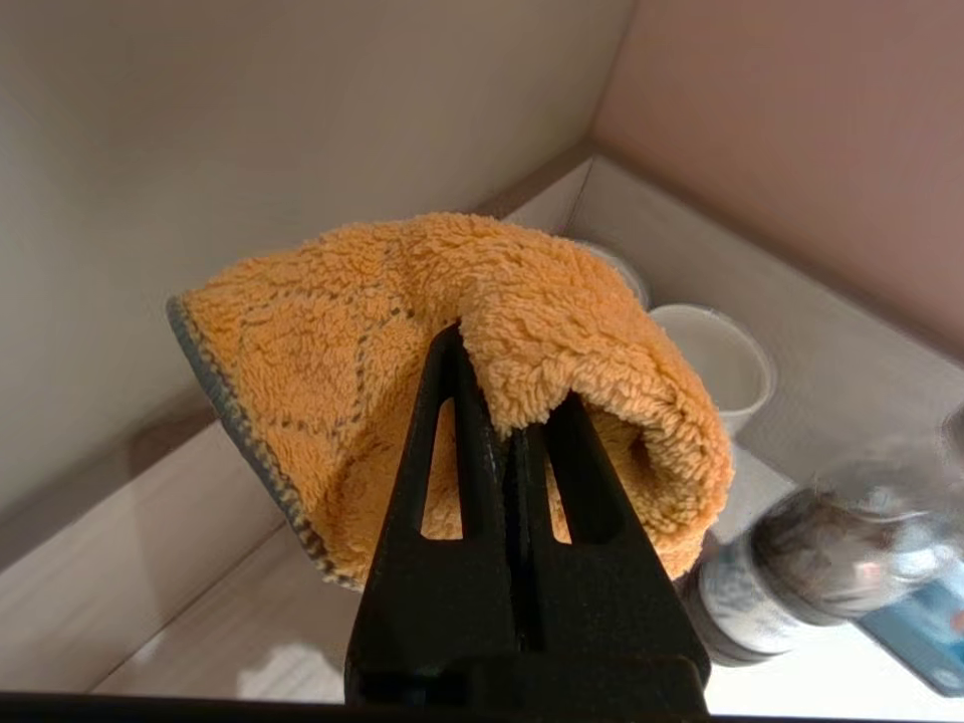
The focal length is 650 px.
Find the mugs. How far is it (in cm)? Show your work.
Position in the image: (716, 363)
Endpoints: (687, 303), (759, 410)
Span in pixels = sqrt((759 - 687)^2 + (410 - 303)^2) = 129 px
True span ≈ 8.2 cm
Distance from the camera = focal length * true span / span in pixels = 650 * 8.2 / 129 = 41.3 cm
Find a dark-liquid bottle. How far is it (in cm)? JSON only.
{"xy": [821, 551], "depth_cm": 30.0}
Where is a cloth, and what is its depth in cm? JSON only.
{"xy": [348, 363], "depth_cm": 12.8}
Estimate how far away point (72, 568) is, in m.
0.263
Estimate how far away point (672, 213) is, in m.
0.423
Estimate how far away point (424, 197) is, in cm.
33.7
